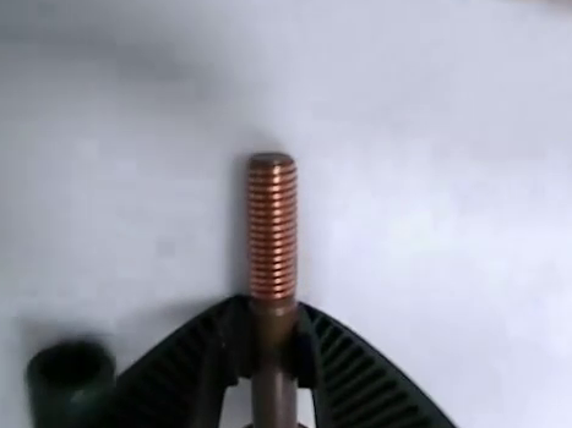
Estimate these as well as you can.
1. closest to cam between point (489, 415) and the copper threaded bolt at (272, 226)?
copper threaded bolt at (272, 226)
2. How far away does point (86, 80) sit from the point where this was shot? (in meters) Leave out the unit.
0.100
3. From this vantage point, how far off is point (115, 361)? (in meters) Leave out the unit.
0.124
